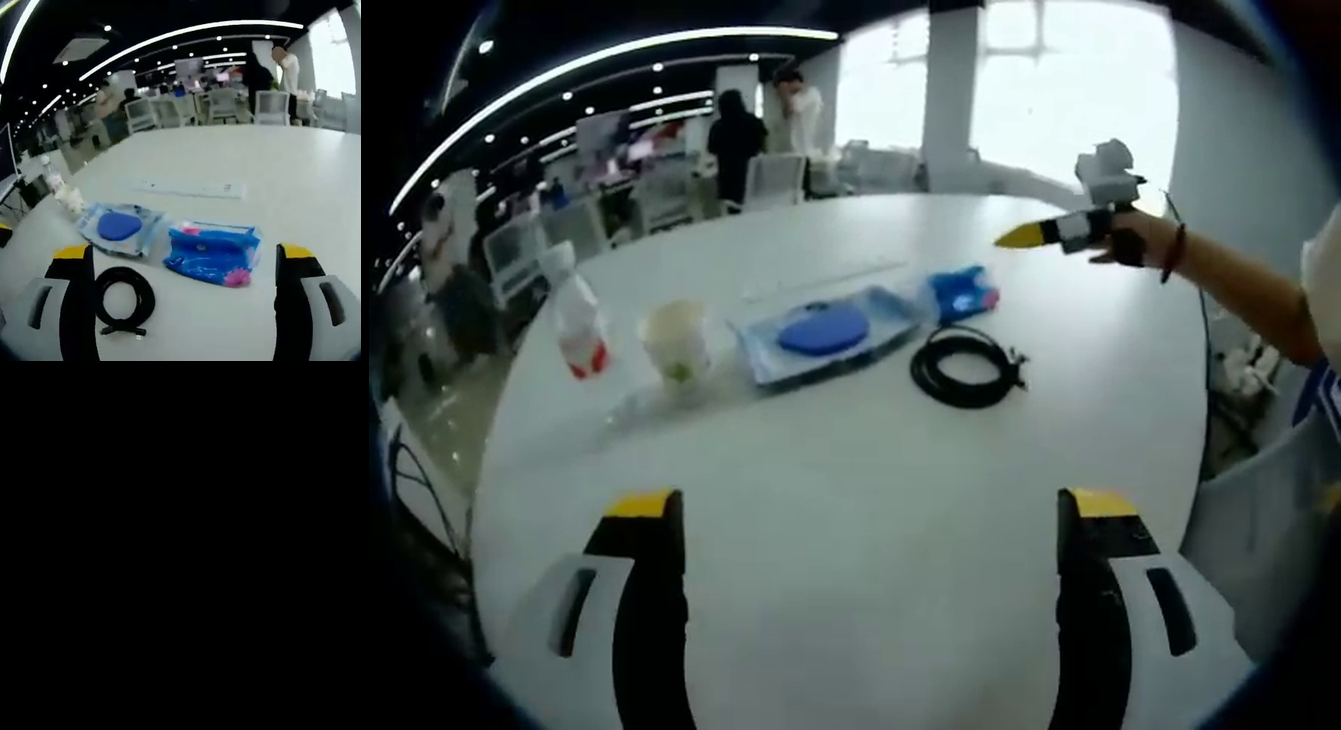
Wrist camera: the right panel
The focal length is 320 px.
[INFO] the white cup at (677, 341) observed depth: 22.8 cm.
[INFO] the round white table at (871, 456) range from camera: 24.2 cm.
[INFO] distance camera to the blue packet at (960, 289): 41.7 cm.
[INFO] measured depth of the spot at (961, 143): 231.2 cm.
[INFO] the blue disc at (821, 331) depth estimate: 35.5 cm.
[INFO] estimated 3D distance, the blue packet at (960, 289) to the spot at (961, 276): 2.1 cm.
[INFO] the spot at (920, 329) depth (from camera): 38.8 cm.
